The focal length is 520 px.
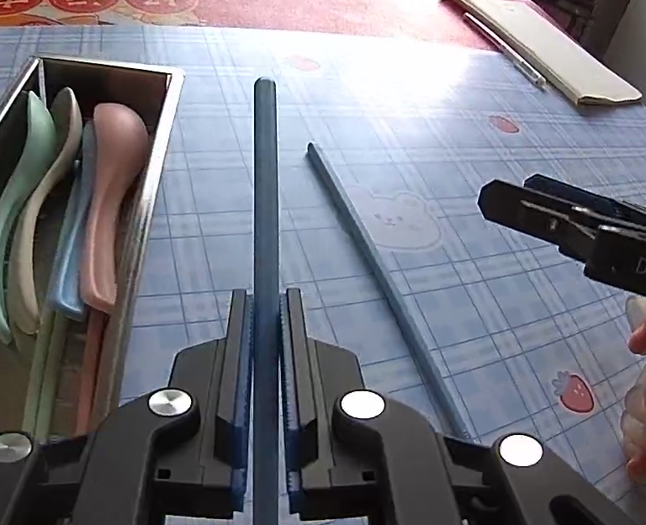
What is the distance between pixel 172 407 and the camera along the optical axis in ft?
0.261

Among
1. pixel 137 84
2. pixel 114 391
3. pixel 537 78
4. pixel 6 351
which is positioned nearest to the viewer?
pixel 114 391

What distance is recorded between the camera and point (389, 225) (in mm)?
302

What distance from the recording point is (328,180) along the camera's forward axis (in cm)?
30.9

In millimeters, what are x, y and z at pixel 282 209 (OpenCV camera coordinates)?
(-23, -29, 287)

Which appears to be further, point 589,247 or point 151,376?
point 151,376

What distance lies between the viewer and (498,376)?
25.3cm

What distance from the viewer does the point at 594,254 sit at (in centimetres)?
16.8

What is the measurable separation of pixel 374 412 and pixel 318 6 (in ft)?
1.620

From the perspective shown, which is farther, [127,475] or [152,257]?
[152,257]

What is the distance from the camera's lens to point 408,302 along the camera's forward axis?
26.9 cm

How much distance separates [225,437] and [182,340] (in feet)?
0.497

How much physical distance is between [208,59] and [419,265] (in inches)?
8.86

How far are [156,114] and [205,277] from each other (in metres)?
0.112

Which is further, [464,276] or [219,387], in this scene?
[464,276]

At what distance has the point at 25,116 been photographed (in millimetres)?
244

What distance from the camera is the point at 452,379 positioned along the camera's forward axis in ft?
0.805

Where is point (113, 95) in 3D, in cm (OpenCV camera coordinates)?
(-12.3, -9.6, 27.6)

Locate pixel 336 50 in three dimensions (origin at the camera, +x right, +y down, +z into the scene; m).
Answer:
(0.015, -0.183, 0.427)

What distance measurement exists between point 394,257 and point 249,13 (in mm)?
290

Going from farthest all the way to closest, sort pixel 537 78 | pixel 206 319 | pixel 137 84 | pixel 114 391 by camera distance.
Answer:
pixel 537 78 → pixel 137 84 → pixel 206 319 → pixel 114 391

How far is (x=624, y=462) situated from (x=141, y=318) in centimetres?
26.0

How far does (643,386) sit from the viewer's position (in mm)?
214
